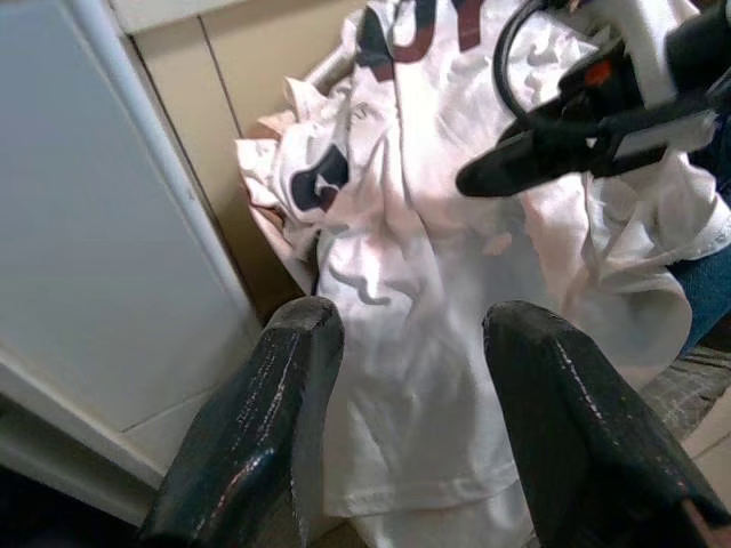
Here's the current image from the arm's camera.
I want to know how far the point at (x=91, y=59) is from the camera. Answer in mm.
179 millimetres.

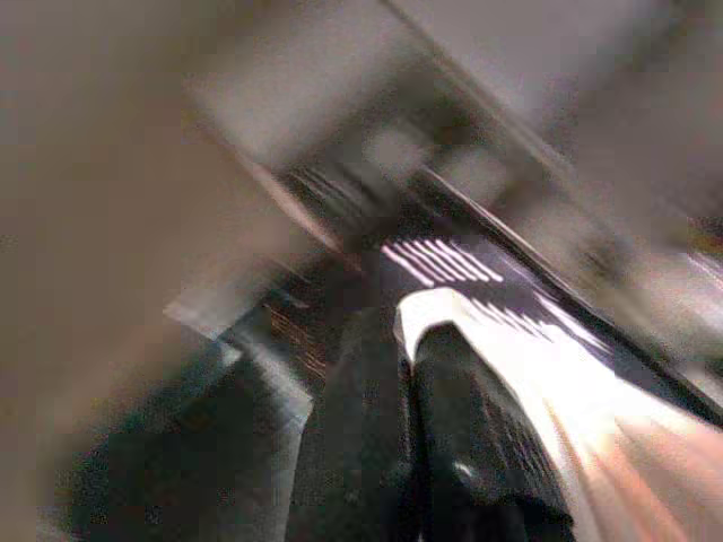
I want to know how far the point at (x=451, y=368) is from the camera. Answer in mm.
69 millimetres.

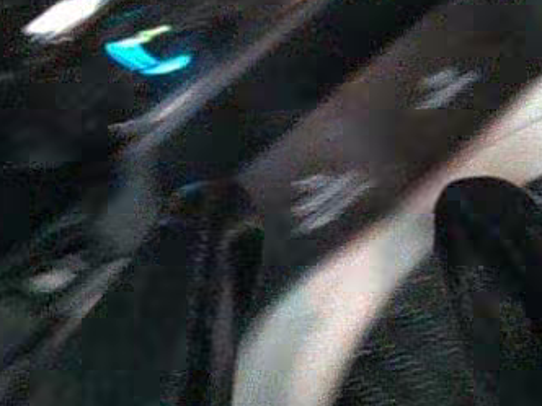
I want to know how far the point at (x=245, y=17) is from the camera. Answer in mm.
316 millimetres.

